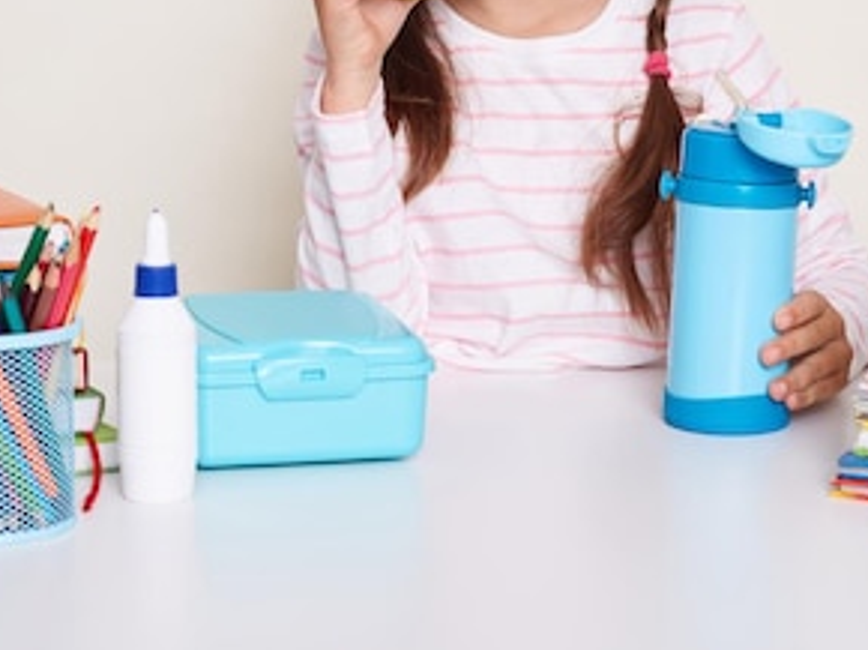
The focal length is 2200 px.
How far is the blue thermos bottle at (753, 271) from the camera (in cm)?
147.1
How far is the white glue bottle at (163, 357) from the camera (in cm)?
127.2
